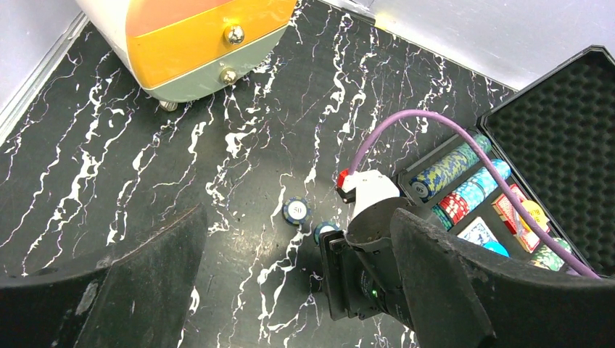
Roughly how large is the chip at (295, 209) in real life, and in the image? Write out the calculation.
Actual size ≈ 4.0 cm
Edge pixels: (290, 198), (302, 224)
Apparent size = √((302 − 290)² + (224 − 198)²) = 29 px
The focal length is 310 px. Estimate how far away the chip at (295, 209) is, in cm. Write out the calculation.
Distance = focal length × actual size / apparent size = 310 × 4.0 / 29 = 42.8 cm
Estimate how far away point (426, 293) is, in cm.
10.6
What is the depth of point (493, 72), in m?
0.674
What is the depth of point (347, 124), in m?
0.529
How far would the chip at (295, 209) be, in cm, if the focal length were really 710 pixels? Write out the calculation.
Distance = focal length × actual size / apparent size = 710 × 4.0 / 29 = 97.9 cm
